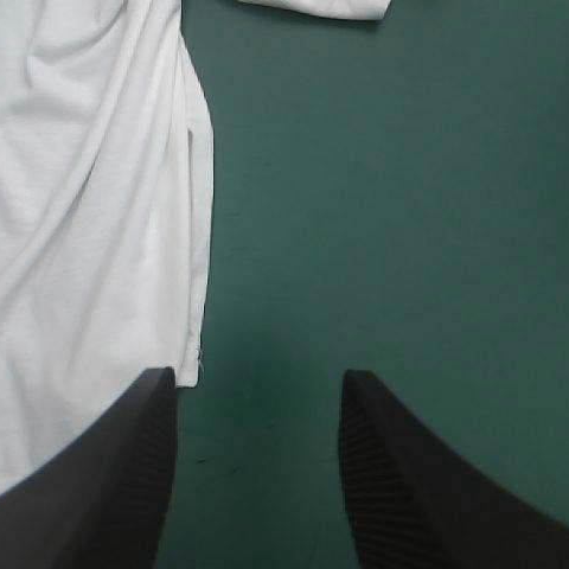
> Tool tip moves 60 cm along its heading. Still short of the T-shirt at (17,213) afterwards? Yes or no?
No.
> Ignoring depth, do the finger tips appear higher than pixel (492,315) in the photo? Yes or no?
No.
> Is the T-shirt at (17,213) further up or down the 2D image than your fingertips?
Up.
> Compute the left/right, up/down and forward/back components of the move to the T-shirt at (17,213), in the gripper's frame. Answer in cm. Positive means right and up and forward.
[-14.1, -2.6, 23.3]
